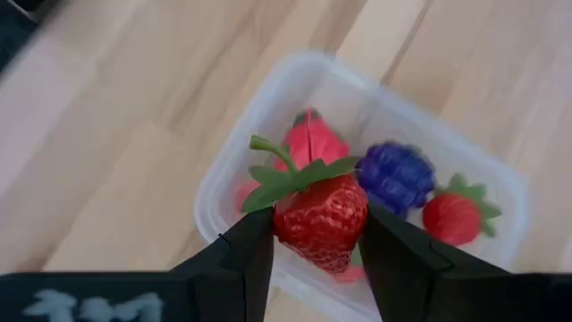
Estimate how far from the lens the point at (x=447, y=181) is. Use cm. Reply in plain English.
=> Looking through the camera, the point at (x=447, y=181) is about 18.9 cm away.
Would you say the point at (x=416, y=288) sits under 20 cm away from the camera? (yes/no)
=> yes
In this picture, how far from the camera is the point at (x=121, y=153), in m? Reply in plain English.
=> The camera is separated from the point at (x=121, y=153) by 0.195 m.
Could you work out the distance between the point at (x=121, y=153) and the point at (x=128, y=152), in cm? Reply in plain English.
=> The actual distance between the point at (x=121, y=153) and the point at (x=128, y=152) is close to 0.5 cm.
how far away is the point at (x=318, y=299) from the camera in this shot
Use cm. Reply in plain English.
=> From where the picture was taken, the point at (x=318, y=299) is about 18.4 cm away.
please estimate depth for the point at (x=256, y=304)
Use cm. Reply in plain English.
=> From where the picture was taken, the point at (x=256, y=304) is about 7.3 cm away.
